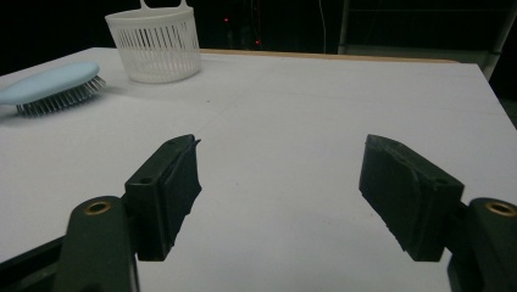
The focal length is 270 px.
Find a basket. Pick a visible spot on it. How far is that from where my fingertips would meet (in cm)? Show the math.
Where the fingertips would meet: pixel (279, 161), depth ~ 11.2 cm
Basket: pixel (153, 32), depth ~ 35.7 cm
Forward = object depth - fingertip depth = 35.7 - 11.2 = 24.5 cm
Right of the fingertips ~ -15.1 cm
Down from the fingertips ~ -16.1 cm
Straight-line distance = sqrt(forward**2 + right**2 + down**2) = sqrt(24.5**2 + (-15.1)**2 + (-16.1)**2) = 33.0 cm
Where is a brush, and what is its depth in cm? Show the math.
Location: (54, 89)
Edges: (46, 71), (58, 110)
Apparent size = sqrt((58 - 46)**2 + (110 - 71)**2) = 41 px
Real size ~ 5.3 cm
Distance from the camera = focal length * real size / apparent size = 270 * 5.3 / 41 = 34.9 cm
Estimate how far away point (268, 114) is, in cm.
29.7
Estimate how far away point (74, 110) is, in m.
0.35
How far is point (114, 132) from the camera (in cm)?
29.2
